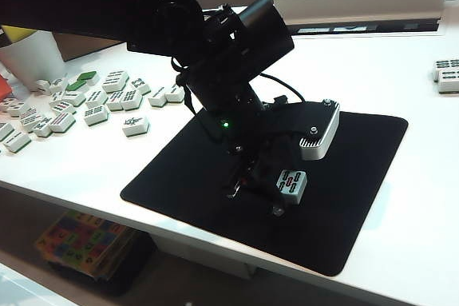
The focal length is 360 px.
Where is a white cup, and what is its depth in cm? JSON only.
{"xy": [32, 53], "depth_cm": 90.6}
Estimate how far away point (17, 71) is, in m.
0.93
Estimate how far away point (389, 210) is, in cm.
43.6
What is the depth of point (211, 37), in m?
0.35
